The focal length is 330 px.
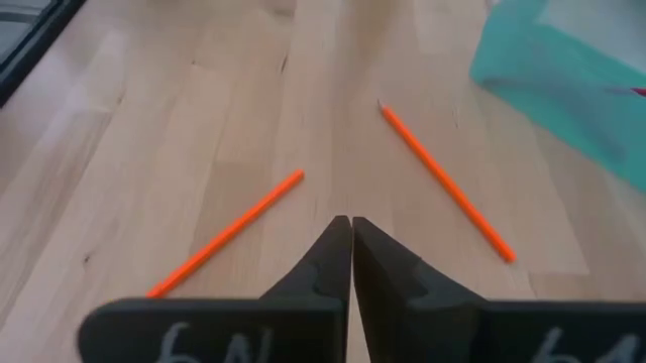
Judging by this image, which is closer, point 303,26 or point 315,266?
point 315,266

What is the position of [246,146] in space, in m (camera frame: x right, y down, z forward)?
(-0.063, -0.028, 0.273)

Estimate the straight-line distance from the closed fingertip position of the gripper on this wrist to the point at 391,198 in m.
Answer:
0.15

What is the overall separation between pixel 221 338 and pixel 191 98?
0.987 feet

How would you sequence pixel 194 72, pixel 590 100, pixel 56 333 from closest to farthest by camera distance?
pixel 56 333, pixel 590 100, pixel 194 72

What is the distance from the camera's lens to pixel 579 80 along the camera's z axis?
0.27m

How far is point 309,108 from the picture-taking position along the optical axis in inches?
11.86

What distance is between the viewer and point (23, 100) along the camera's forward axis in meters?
0.29

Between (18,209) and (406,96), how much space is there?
1.071 ft

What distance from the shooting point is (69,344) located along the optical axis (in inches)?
7.35

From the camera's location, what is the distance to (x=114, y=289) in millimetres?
204

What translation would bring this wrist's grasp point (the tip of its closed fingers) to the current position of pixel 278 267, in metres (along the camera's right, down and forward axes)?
(-0.041, 0.040, 0.110)

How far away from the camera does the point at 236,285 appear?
0.21 m

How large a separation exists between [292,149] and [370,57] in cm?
14.9

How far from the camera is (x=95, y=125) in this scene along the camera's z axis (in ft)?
0.90

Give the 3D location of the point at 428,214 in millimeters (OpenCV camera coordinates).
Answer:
(80, 26, 249)

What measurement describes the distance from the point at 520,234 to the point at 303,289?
0.24 metres

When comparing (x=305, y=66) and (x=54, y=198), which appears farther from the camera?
(x=305, y=66)

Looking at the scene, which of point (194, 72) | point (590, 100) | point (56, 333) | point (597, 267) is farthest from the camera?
point (194, 72)

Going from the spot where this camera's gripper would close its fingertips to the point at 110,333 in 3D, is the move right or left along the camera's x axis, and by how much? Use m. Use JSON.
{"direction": "left", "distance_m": 0.033}

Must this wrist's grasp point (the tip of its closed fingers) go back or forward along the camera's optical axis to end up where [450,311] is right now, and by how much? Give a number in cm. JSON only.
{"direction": "back", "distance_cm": 6.5}

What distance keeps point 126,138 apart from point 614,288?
38.4cm

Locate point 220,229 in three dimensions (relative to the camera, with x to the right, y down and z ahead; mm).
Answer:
(-72, 34, 231)

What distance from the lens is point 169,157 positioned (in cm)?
26.2

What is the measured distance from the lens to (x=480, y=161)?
0.920 feet

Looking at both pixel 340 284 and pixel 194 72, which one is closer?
pixel 340 284

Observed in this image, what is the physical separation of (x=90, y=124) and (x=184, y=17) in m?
0.17
